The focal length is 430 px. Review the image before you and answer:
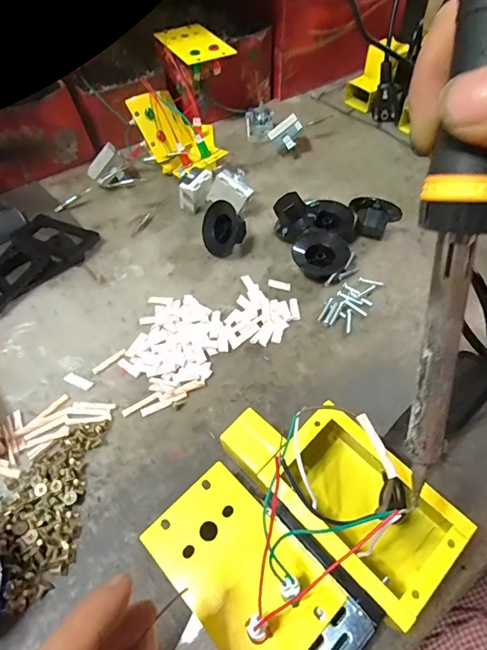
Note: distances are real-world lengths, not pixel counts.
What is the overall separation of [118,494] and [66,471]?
37 mm

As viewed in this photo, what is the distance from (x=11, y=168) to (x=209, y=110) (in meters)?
0.238

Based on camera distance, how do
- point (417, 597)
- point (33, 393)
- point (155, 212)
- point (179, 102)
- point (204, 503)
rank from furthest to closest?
point (179, 102) > point (155, 212) > point (33, 393) > point (204, 503) > point (417, 597)

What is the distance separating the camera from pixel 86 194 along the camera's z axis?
449 millimetres

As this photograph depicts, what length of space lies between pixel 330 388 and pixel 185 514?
0.135 meters

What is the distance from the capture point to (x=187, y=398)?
1.007 ft

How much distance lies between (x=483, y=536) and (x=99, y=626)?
0.225 meters

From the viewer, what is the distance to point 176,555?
0.740 feet

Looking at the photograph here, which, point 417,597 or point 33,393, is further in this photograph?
point 33,393

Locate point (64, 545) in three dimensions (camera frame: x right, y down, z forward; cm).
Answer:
(-10.3, 12.8, 24.7)

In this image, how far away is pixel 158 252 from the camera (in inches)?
15.80

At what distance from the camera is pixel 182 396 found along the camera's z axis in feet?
1.006

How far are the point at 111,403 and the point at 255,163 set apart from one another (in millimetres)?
316

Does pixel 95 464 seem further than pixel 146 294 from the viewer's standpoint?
No

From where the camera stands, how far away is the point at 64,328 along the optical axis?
352mm

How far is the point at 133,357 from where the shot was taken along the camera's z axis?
32.8 centimetres

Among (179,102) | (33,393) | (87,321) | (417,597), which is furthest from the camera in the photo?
(179,102)

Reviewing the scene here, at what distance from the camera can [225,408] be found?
0.998 feet

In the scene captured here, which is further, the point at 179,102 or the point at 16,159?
the point at 179,102

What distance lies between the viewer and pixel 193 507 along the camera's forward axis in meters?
0.240

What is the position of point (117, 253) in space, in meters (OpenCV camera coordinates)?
(-0.119, -0.067, 0.402)

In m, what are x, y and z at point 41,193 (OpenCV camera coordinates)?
(-0.217, -0.141, 0.457)

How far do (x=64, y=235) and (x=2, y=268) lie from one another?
0.065m
